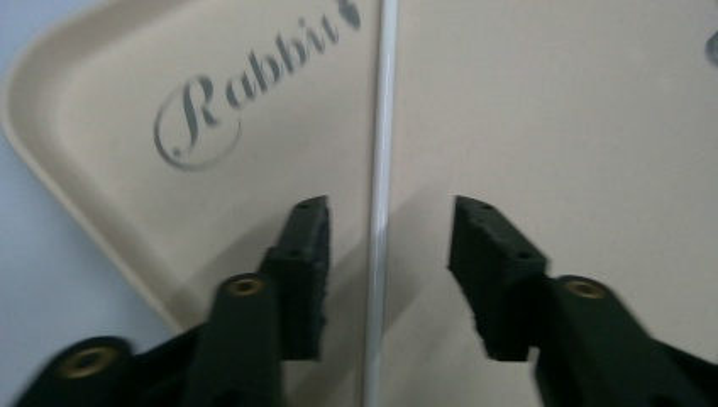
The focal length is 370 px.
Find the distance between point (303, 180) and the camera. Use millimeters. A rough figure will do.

133 mm

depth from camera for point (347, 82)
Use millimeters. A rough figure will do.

150 mm

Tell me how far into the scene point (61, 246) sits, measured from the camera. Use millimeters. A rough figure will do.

115 mm

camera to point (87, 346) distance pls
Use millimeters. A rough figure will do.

58 mm

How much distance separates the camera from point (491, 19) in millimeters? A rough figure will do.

173 mm

